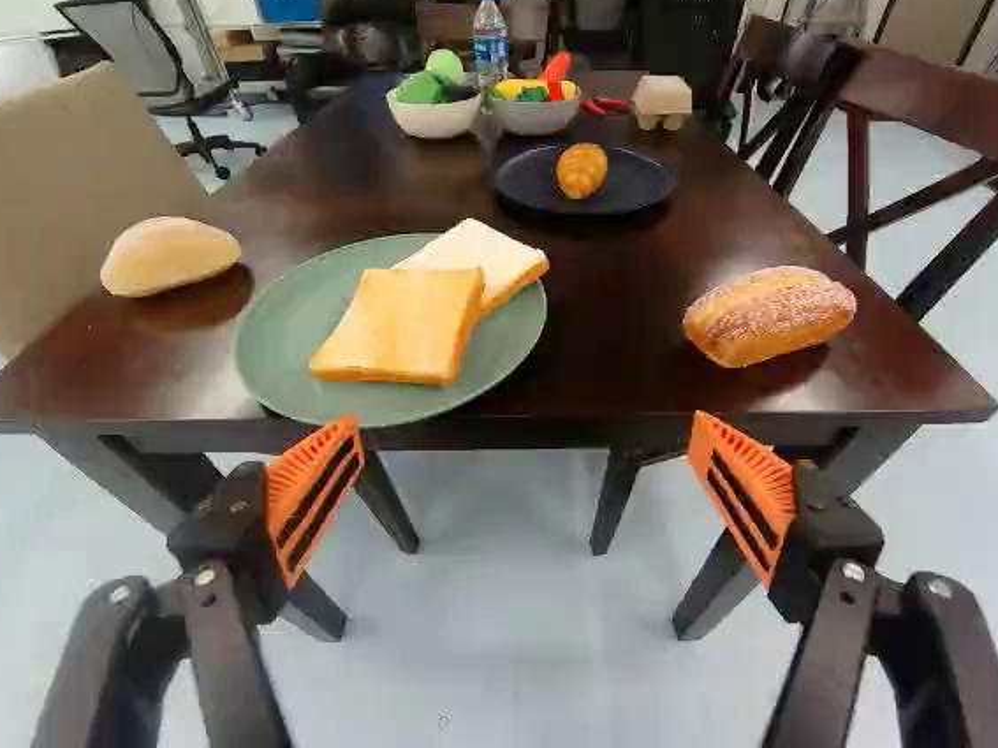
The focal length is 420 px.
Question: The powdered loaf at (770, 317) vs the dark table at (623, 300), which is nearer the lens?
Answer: powdered loaf

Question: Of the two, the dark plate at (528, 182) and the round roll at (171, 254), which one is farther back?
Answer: dark plate

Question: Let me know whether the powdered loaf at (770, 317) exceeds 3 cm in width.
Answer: yes

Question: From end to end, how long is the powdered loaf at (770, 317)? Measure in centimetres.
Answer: 12.7

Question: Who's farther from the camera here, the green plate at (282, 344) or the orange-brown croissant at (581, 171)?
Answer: orange-brown croissant

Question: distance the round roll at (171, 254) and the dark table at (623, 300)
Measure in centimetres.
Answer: 40.8

